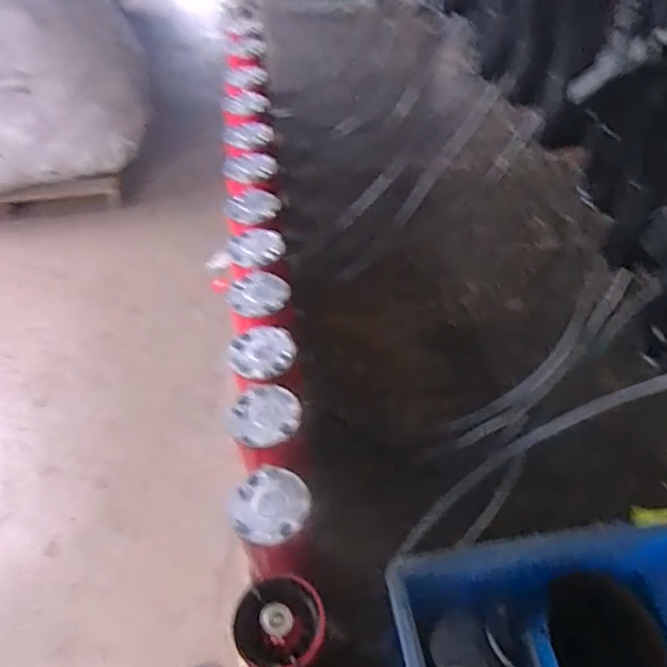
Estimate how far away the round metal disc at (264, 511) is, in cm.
54.8
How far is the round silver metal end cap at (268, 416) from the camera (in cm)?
62.0
